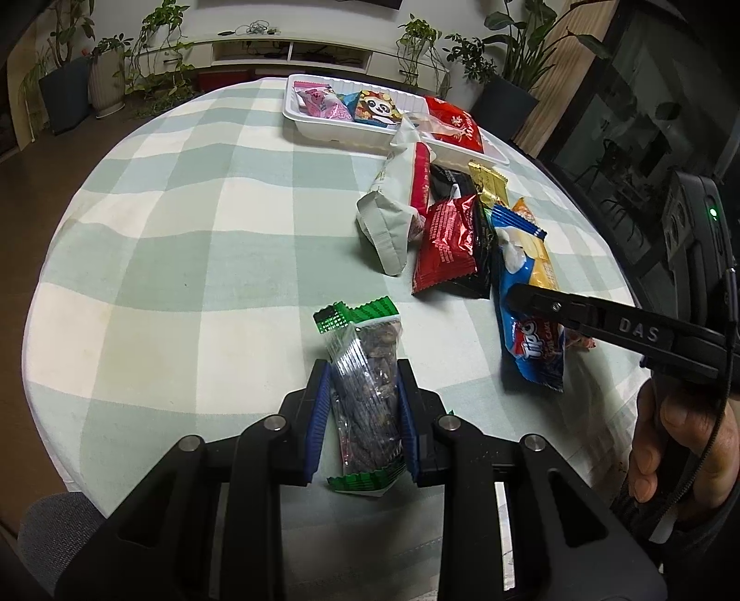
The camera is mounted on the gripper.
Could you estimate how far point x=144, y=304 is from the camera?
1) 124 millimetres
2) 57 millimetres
1
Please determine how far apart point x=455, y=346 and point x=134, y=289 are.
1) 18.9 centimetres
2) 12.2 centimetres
1
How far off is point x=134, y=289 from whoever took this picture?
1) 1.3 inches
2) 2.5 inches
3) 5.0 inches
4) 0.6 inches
3
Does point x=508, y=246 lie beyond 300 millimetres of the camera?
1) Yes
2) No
2
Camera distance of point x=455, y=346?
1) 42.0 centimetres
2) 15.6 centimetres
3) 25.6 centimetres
2
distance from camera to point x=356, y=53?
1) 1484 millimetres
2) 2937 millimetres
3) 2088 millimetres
1
